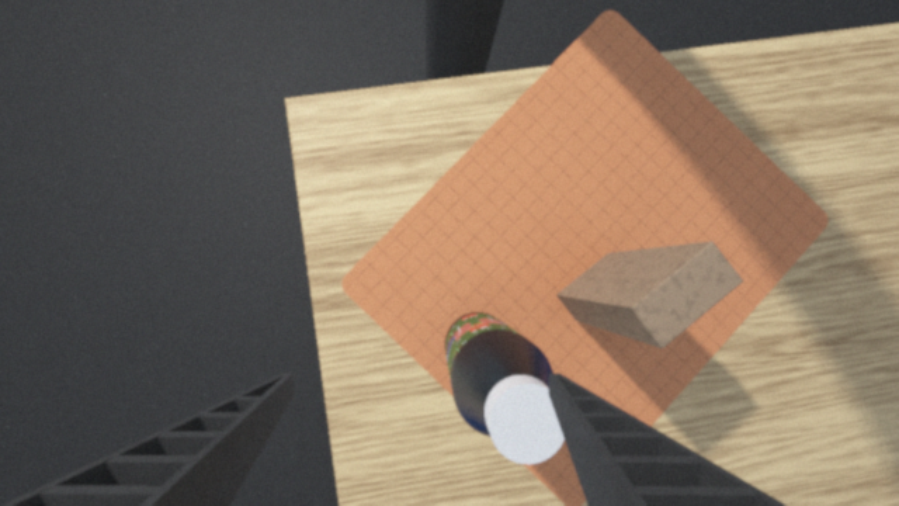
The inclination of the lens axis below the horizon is 86°.
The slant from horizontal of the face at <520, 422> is 0°.
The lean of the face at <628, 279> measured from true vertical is 0°.
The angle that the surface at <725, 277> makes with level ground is 0°.
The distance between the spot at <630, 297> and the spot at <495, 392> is 10.2 centimetres.
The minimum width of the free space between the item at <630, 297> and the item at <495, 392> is 4.9 centimetres.
